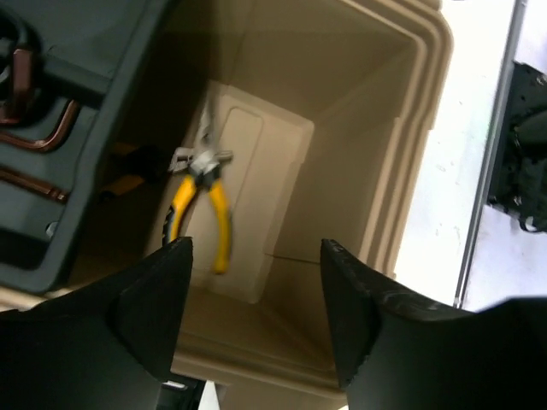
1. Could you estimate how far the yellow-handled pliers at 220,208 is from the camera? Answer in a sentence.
The distance between the lens and the yellow-handled pliers at 220,208 is 31.4 cm.
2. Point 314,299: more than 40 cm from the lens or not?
no
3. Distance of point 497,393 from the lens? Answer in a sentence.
Point 497,393 lies at roughly 4.0 cm from the camera.
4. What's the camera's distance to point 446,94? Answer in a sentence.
Point 446,94 sits 41.3 cm from the camera.
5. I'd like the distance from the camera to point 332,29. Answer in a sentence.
The image puts point 332,29 at a depth of 22.3 cm.
